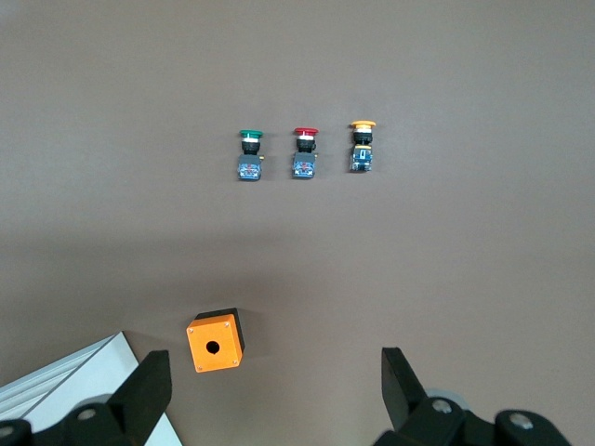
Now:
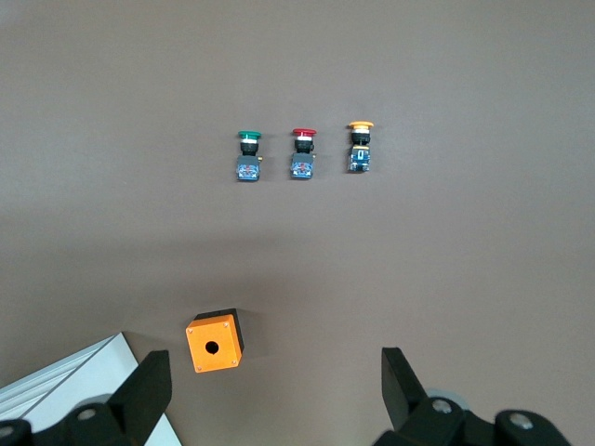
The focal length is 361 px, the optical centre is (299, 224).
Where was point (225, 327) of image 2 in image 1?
[226, 327]
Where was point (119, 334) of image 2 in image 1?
[119, 334]
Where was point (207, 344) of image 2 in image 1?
[208, 343]
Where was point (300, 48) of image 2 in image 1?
[302, 47]
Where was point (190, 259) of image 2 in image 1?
[190, 259]
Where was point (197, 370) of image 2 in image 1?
[198, 370]
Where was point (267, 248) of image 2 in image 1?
[268, 248]
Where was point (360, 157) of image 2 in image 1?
[362, 157]
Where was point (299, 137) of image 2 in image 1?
[301, 136]
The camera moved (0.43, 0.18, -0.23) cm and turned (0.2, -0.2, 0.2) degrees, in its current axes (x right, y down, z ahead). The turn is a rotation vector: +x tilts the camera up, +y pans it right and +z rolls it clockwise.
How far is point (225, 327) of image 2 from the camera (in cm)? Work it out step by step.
In image 1: (226, 327)
Lens distortion: small
Without the rotation = (226, 327) rotated by (-0.2, 0.2, -0.2) degrees = (228, 329)
Disparity in x = 228 - 225 = 3 px, too small to triangulate
Estimated depth ≈ 57.1 cm
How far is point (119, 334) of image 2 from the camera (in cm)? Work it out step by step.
In image 1: (119, 334)
Lens distortion: small
Without the rotation = (119, 334) rotated by (-0.2, 0.2, -0.2) degrees = (121, 336)
Disparity in x = 121 - 119 = 2 px, too small to triangulate
Estimated depth ≈ 62.6 cm
